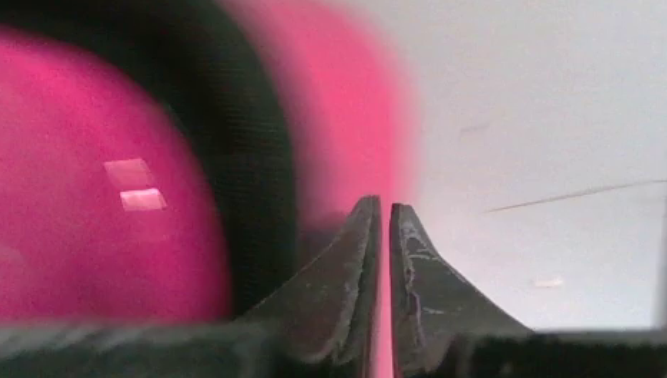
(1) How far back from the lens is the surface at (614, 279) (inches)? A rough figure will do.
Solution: 9 inches
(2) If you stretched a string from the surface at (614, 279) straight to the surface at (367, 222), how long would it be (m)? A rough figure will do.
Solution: 0.16 metres
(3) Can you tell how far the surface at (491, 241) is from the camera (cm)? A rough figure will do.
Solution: 26 centimetres
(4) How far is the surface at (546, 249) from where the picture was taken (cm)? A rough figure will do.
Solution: 25 centimetres
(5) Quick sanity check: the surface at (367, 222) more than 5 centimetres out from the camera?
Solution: yes
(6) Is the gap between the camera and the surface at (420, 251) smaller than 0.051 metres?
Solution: no
